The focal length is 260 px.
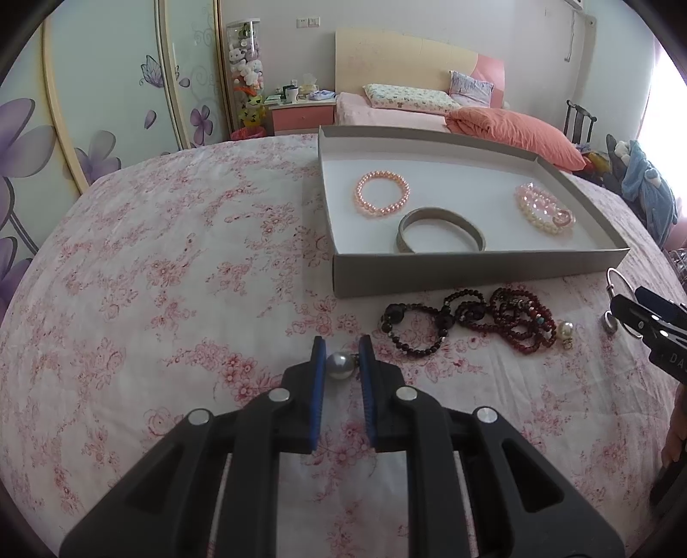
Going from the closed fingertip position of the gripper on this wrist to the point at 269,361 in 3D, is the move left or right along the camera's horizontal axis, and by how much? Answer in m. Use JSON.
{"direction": "left", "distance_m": 0.037}

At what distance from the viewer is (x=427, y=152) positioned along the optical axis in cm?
28.1

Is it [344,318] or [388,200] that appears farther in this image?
[388,200]

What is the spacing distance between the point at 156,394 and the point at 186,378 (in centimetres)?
2.3

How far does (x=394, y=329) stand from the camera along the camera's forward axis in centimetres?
14.1

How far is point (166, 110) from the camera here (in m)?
0.922

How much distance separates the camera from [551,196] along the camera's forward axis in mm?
237

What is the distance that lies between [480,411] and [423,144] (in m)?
0.299

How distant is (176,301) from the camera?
0.147 meters

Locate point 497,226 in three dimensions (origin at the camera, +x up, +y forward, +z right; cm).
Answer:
(4.8, 20.4, 13.8)

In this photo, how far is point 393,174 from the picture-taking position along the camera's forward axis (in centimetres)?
23.9

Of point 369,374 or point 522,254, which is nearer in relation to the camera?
point 369,374

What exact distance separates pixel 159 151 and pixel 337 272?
137.4 centimetres

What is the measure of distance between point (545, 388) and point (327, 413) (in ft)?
0.417

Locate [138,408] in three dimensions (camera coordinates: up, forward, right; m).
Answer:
(-0.071, 0.100, -0.113)

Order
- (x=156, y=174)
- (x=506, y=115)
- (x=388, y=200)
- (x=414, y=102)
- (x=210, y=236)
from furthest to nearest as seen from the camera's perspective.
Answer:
(x=414, y=102) > (x=506, y=115) > (x=156, y=174) > (x=388, y=200) > (x=210, y=236)

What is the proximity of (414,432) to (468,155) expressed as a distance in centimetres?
33.5

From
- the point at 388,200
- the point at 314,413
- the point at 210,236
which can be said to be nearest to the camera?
the point at 314,413

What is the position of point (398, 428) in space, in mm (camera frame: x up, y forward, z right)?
(-42, 65, 16)

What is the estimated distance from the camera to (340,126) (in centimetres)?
25.9

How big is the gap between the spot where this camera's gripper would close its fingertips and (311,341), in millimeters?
17

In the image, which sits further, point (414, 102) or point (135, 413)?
point (414, 102)

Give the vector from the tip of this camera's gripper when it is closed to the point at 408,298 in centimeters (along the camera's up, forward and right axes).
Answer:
(2.4, 2.3, 4.0)

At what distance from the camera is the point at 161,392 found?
4.29 inches

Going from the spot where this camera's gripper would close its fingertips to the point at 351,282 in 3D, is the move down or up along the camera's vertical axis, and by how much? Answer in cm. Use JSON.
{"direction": "up", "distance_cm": 3.3}

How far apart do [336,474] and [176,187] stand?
1.004 ft

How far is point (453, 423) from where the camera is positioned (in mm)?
65
